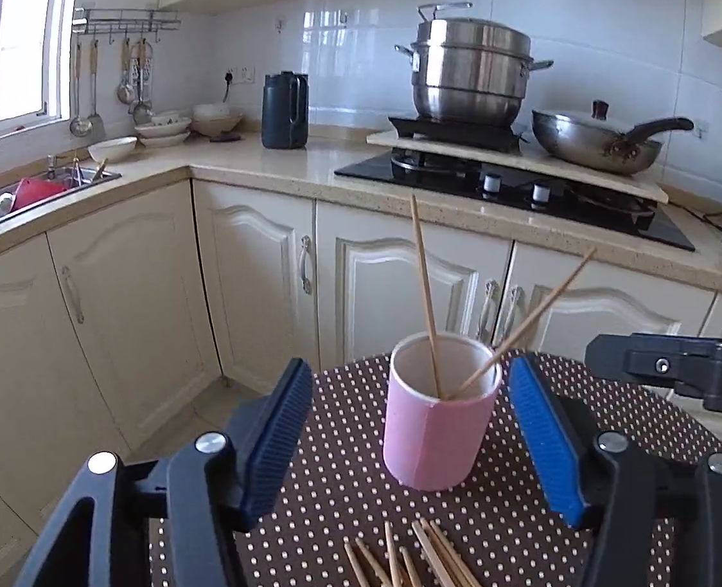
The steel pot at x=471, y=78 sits 71.6 cm from the camera.
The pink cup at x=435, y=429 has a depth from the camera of 25.8 cm.
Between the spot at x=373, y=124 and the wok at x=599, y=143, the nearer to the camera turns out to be the wok at x=599, y=143.
